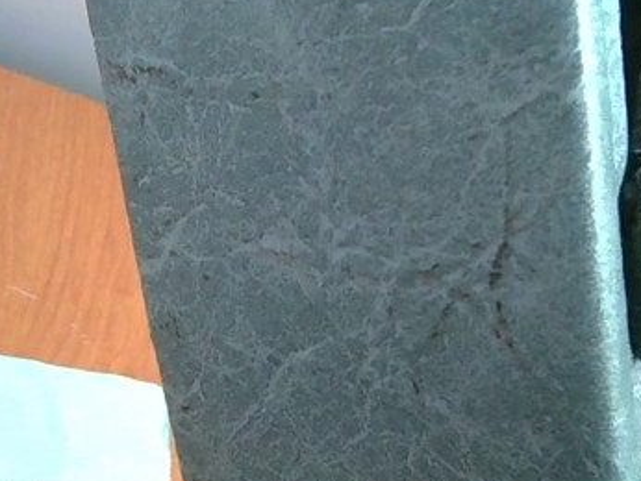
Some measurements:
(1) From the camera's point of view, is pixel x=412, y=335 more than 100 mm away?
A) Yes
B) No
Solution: B
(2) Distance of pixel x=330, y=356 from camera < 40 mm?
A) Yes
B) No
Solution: B
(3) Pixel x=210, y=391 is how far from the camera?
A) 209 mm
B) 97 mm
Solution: B
